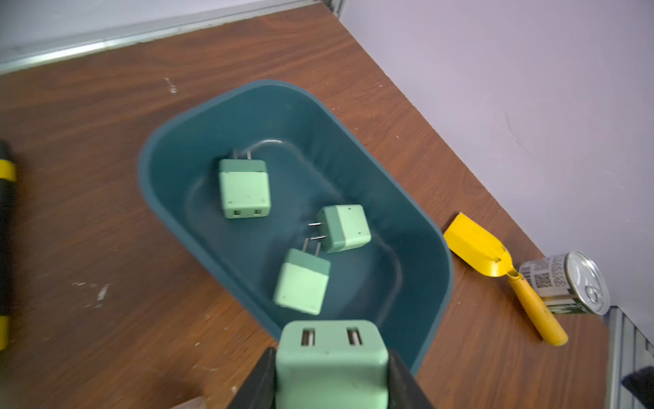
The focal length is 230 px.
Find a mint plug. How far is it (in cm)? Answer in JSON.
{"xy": [330, 358], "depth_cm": 7.3}
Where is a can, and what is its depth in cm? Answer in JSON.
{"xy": [563, 283], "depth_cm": 29.3}
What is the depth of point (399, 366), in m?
0.08
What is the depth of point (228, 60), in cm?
28.1
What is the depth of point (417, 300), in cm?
22.4
